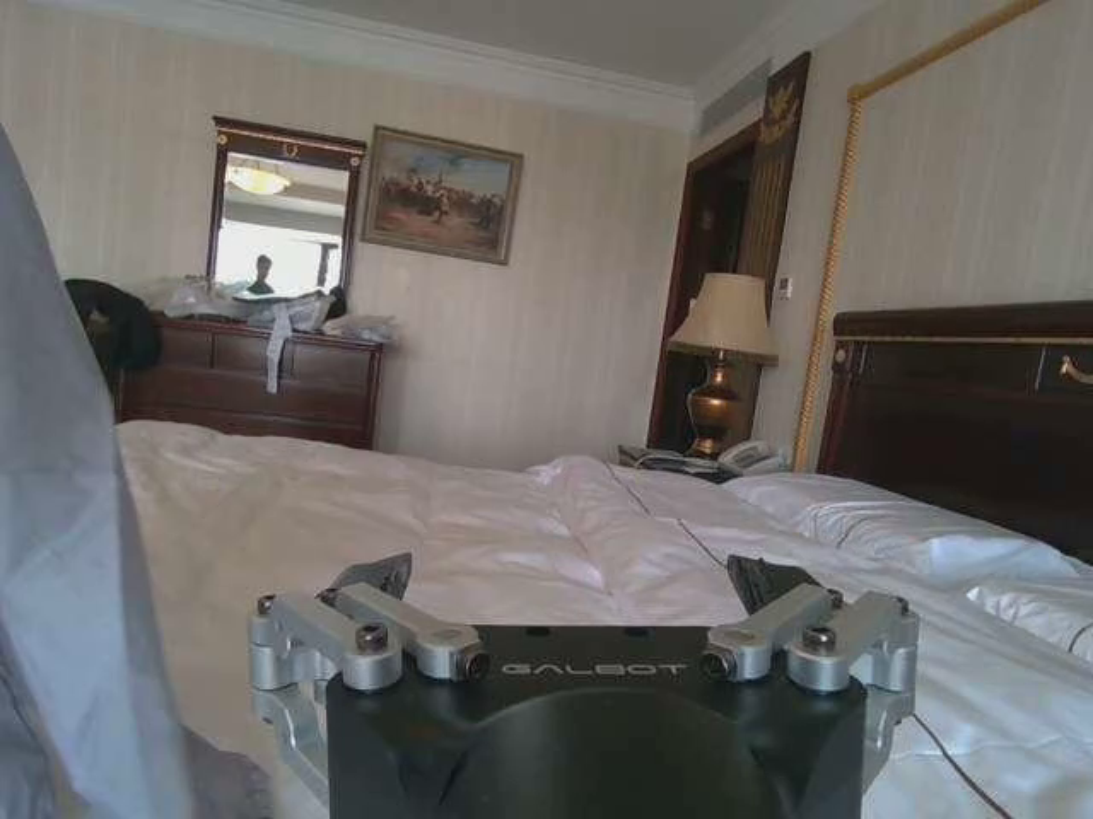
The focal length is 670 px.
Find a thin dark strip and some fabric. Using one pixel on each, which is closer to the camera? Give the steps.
Thin dark strip: at (940, 741), depth ≈ 56.6 cm
Fabric: at (940, 545), depth ≈ 132.0 cm
Comparison: 56.6 < 132.0
Closer: thin dark strip
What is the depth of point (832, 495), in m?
1.704
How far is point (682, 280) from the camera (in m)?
3.843
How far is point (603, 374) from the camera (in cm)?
395.2
